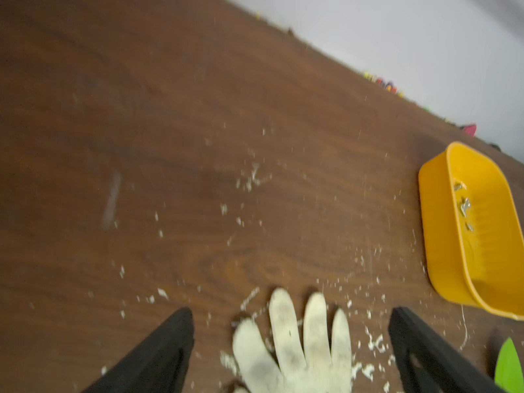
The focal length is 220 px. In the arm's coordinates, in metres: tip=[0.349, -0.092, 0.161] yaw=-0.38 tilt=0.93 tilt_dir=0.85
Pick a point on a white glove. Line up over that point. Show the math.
White glove: at (314, 371)
Going straight down, the gripper lands at: (228, 302)
Gap right in the picture ≈ 0.094 m
Gap up in the picture ≈ -0.064 m
Picture right, in the arm's axes = (cos(yaw), sin(yaw)) = (cos(-0.38), sin(-0.38)) = (0.929, -0.371)
Picture up, in the arm's axes = (-sin(yaw), cos(yaw)) = (0.371, 0.929)
Move = gap right · picture right + gap up · picture up = 0.094 · (0.929, -0.371) + (-0.064) · (0.371, 0.929) = (0.064, -0.094) m
Goal = tip + move = (0.349, -0.092) + (0.064, -0.094) = (0.413, -0.186) m
Distance to move = √(0.064² + (-0.094)²) = 0.114 m
Lined up before moving (within 0.02 m)? 0.114 ≥ 0.02, so no
